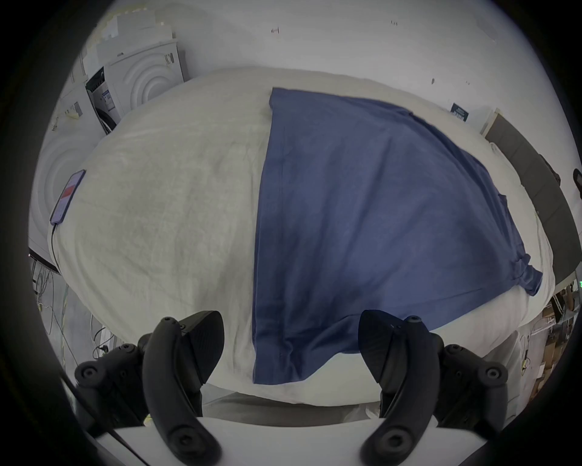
Which of the spot at pixel [230, 305] and the spot at pixel [397, 99] is the camera farther from? the spot at pixel [397, 99]
distance camera the spot at pixel [144, 177] 18.4cm
So how far away from us is the spot at pixel [305, 84] in this picture? 39.8cm
How much farther than the spot at pixel [209, 276] is the spot at pixel [406, 141] from the camera? 12.7cm
